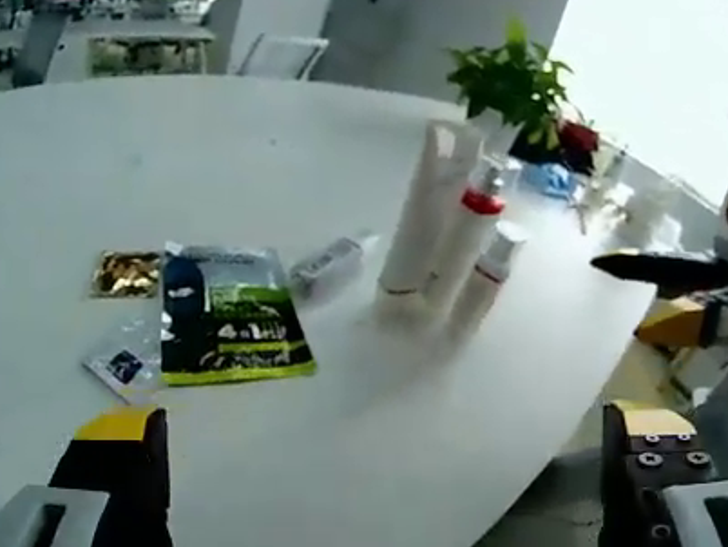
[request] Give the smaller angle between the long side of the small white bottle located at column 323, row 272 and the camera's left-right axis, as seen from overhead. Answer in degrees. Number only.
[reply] 60
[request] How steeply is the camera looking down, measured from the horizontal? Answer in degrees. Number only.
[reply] 36
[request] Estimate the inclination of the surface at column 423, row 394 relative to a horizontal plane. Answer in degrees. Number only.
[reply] 0
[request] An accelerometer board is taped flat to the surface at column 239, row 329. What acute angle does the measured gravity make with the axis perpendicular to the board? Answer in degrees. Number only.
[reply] 1
